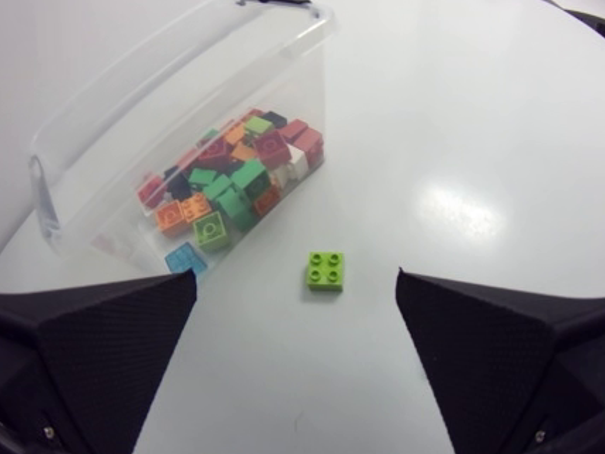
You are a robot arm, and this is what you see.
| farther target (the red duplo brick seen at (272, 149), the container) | the red duplo brick |
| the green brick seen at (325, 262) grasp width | 0.031 metres |
